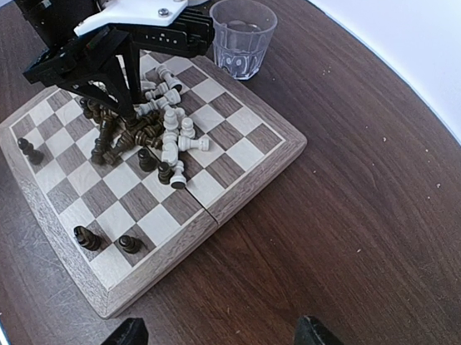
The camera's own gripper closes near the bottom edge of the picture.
How far to the side of the end effector does the board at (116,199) lie in inches? Round it.
Answer: left: 4 inches
How far away from the viewer does the board sit in inches? Round it.
Answer: approx. 11 inches
